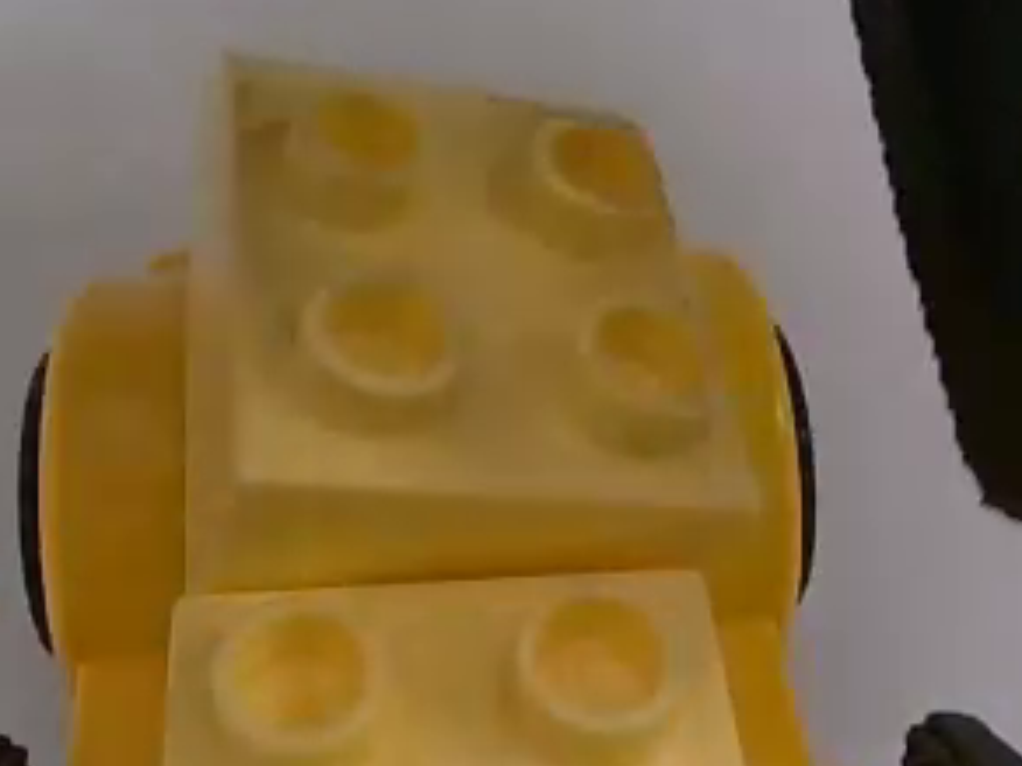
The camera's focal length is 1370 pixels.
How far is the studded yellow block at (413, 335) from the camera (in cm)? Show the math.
Physical span ≈ 3.5 cm
Edge pixels: (191, 325), (712, 349)
Span in pixels = √((712 − 191)² + (349 − 325)²) = 522 px
Depth = focal length × physical span / span in pixels = 1370 × 3.5 / 522 = 9.2 cm
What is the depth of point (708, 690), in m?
0.080
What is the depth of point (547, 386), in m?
0.089
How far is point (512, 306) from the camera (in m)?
0.092
